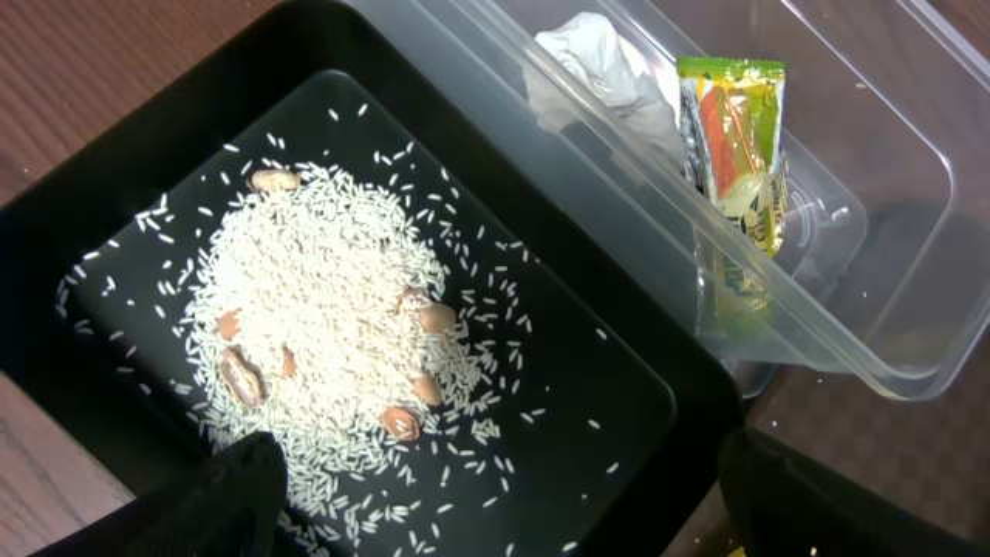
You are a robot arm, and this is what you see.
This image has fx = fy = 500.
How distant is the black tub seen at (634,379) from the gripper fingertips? around 168 millimetres
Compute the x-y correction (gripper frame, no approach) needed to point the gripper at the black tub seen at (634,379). 68 millimetres to the right and 81 millimetres down
